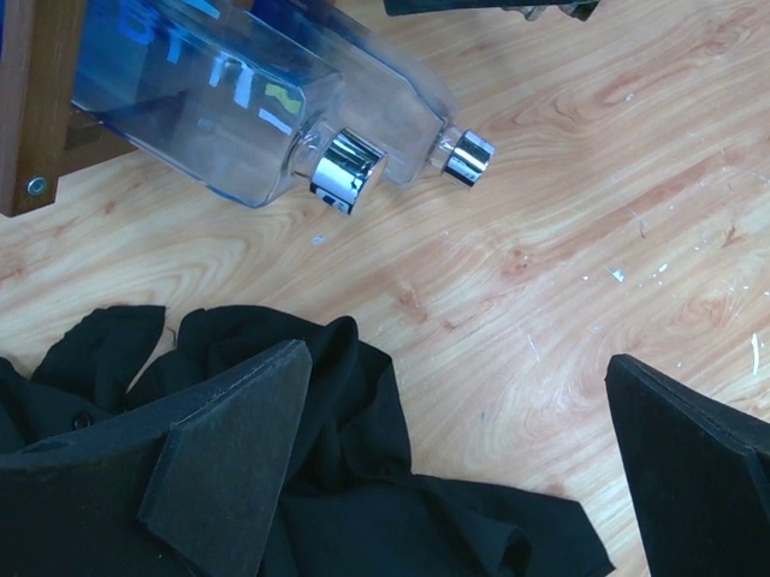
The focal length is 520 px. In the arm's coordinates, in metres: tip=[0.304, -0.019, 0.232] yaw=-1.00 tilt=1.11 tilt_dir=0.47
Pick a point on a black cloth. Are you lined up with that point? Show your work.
Black cloth: at (372, 519)
Where the gripper would land if lowered straight down: (399, 388)
Gap right in the picture ≈ -0.016 m
Gap up in the picture ≈ -0.073 m
Picture right, in the arm's axes = (cos(yaw), sin(yaw)) = (cos(-1.00), sin(-1.00)) = (0.540, -0.841)
Picture up, in the arm's axes = (-sin(yaw), cos(yaw)) = (0.841, 0.540)
Move = gap right × picture right + gap up × picture up = -0.016 × (0.540, -0.841) + (-0.073) × (0.841, 0.540) = (-0.070, -0.026) m
New position = tip + move = (0.304, -0.019) + (-0.070, -0.026) = (0.234, -0.045) m
Length of the move = √((-0.070)² + (-0.026)²) = 0.075 m
Lined up (within 0.02 m)? 0.075 ≥ 0.02, so no
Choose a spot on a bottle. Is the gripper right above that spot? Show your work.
Bottle: at (270, 96)
Where the gripper would land if lowered straight down: (399, 388)
Gap right in the picture ≈ -0.068 m
Gap up in the picture ≈ 0.103 m
Picture right, in the arm's axes = (cos(yaw), sin(yaw)) = (cos(-1.00), sin(-1.00)) = (0.540, -0.841)
Picture up, in the arm's axes = (-sin(yaw), cos(yaw)) = (0.841, 0.540)
Move = gap right × picture right + gap up × picture up = -0.068 × (0.540, -0.841) + 0.103 × (0.841, 0.540) = (0.050, 0.113) m
New position = tip + move = (0.304, -0.019) + (0.050, 0.113) = (0.354, 0.094) m
Length of the move = √(0.050² + 0.113²) = 0.124 m
Lined up (within 0.02 m)? 0.124 ≥ 0.02, so no
